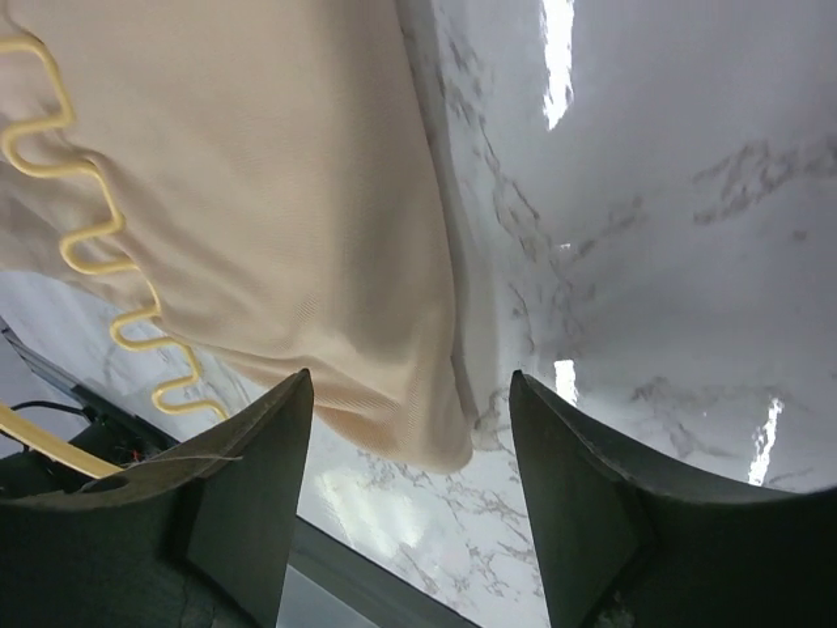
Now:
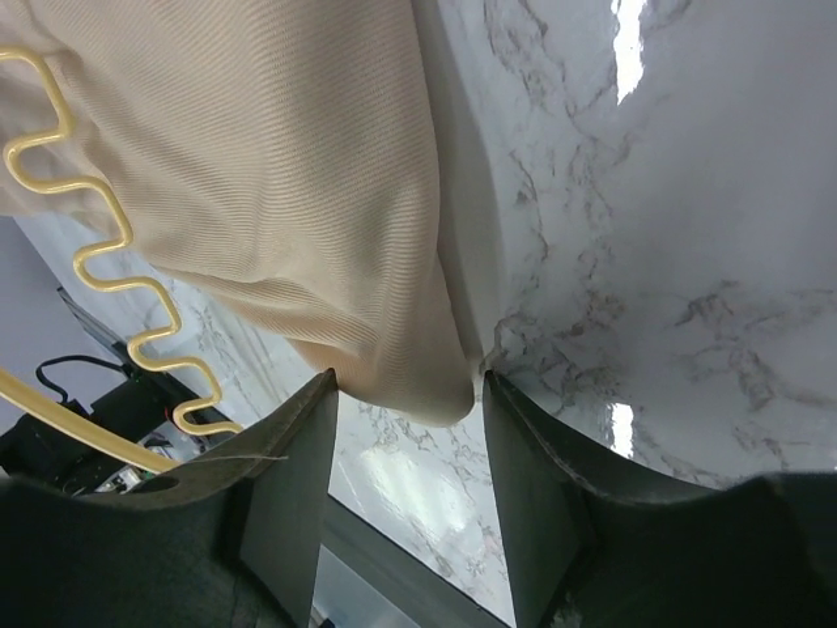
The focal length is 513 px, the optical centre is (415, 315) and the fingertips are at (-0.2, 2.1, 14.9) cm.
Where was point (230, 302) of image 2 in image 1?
[251, 372]
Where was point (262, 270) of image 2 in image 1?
[293, 352]
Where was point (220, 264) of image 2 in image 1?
[247, 343]
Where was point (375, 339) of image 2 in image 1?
[397, 410]
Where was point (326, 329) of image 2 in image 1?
[350, 399]
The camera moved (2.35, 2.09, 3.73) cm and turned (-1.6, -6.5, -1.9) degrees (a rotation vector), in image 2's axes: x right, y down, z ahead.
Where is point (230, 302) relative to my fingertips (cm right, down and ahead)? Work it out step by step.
Match in image 1: (251, 372)
Lens distortion: small
Corrected for the turn = (251, 372) rotated by (1.6, 6.5, 1.9) degrees = (312, 352)
Shift in x = 312 − 230 = 82 px
Pixels from centre = 312 − 415 = -103 px
Depth = (focal length × move right − pixels from centre × move ahead) ÷ shift = (513 × 2.35 − (-103) × 3.73) ÷ 82 = (1205.55 − (-384.19)) ÷ 82 = 1589.74 ÷ 82 = 19.4 cm
Right of the camera = (x − centre x) × depth ÷ focal length = (230 − 415) × 19.4 ÷ 513 = -7.0 cm
Down from the camera = (y − centre y) × depth ÷ focal length = (302 − 315) × 19.4 ÷ 513 = -0.5 cm
From the fingertips = (right, down, depth) − fingertips = (-7.0, -0.5, 19.4) − (-0.2, 2.1, 14.9) = (-6.8, -2.6, 4.5) cm
Between the fingers? no
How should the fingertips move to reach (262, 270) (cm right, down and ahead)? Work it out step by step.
Match in image 1: (293, 352)
Lens distortion: small
Corrected for the turn = (293, 352) rotated by (1.6, 6.5, 1.9) degrees = (352, 334)
Shift in x = 352 − 262 = 90 px
Pixels from centre = 352 − 415 = -63 px
Depth = (focal length × move right − pixels from centre × move ahead) ÷ shift = (513 × 2.35 − (-63) × 3.73) ÷ 90 = (1205.55 − (-234.99)) ÷ 90 = 1440.54 ÷ 90 = 16.0 cm
Right of the camera = (x − centre x) × depth ÷ focal length = (262 − 415) × 16.0 ÷ 513 = -4.8 cm
Down from the camera = (y − centre y) × depth ÷ focal length = (270 − 315) × 16.0 ÷ 513 = -1.4 cm
From the fingertips = (right, down, depth) − fingertips = (-4.8, -1.4, 16.0) − (-0.2, 2.1, 14.9) = (-4.6, -3.5, 1.1) cm
Between the fingers? no
